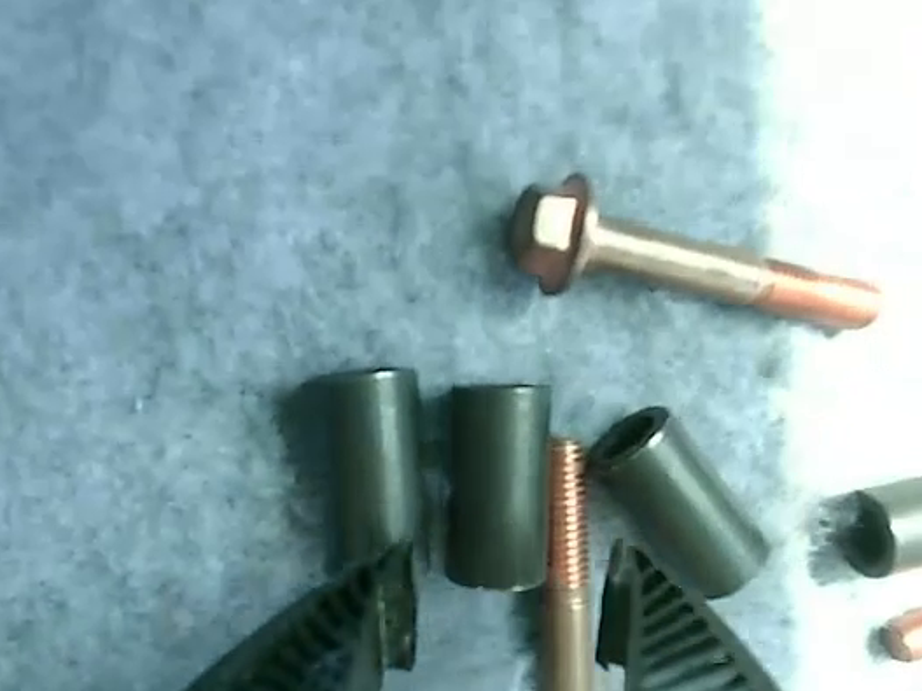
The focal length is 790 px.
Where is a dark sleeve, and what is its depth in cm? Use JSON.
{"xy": [494, 485], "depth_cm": 12.8}
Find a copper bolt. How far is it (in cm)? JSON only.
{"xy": [565, 595], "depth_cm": 14.1}
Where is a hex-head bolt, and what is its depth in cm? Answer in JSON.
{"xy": [681, 272], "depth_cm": 13.7}
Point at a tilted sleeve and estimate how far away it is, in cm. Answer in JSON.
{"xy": [677, 499], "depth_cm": 13.7}
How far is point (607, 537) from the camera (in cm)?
14.8
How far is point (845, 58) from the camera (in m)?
0.150
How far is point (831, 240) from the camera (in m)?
0.154
